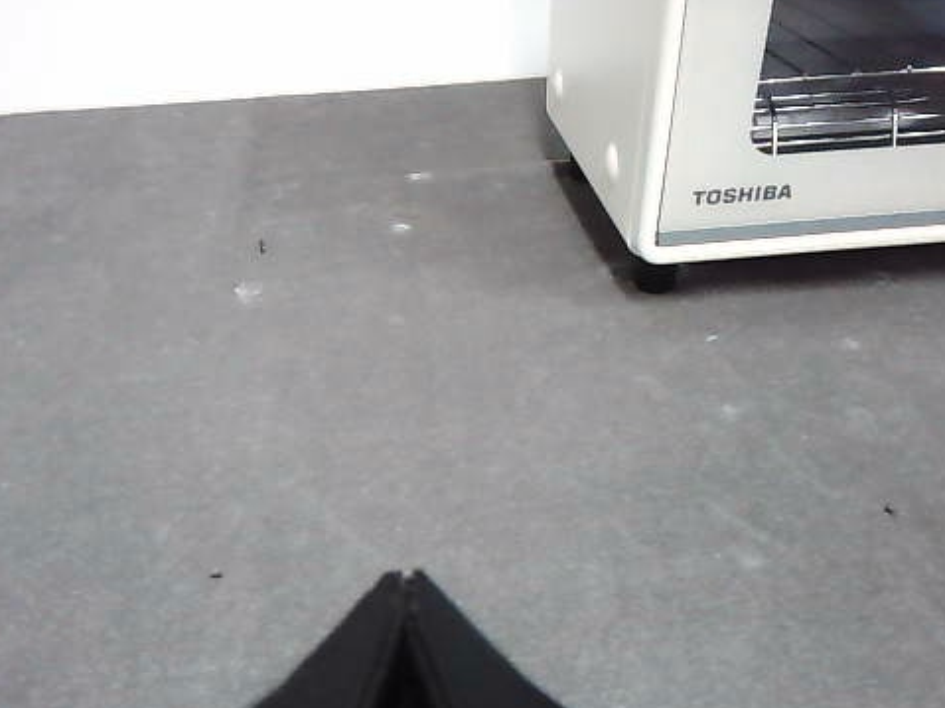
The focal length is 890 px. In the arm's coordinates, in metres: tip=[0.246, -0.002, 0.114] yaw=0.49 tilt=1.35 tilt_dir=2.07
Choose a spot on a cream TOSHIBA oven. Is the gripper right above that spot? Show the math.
Cream TOSHIBA oven: pixel (754, 99)
Going straight down, the gripper lands: below the picture
Offset right in the picture ≈ 0.133 m
Offset up in the picture ≈ 0.269 m
Picture right, in the arm's axes = (cos(yaw), sin(yaw)) = (cos(0.49), sin(0.49)) = (0.882, 0.471)
Picture up, in the arm's axes = (-sin(yaw), cos(yaw)) = (-0.471, 0.882)
Move = offset right * picture right + offset up * picture up = 0.133 * (0.882, 0.471) + 0.269 * (-0.471, 0.882) = (-0.009, 0.300) m
New position = tip + move = (0.246, -0.002) + (-0.009, 0.300) = (0.237, 0.298) m
Distance to move = sqrt((-0.009)^2 + 0.300^2) = 0.300 m
Lined up (within 0.02 m)? 0.300 >= 0.02, so no
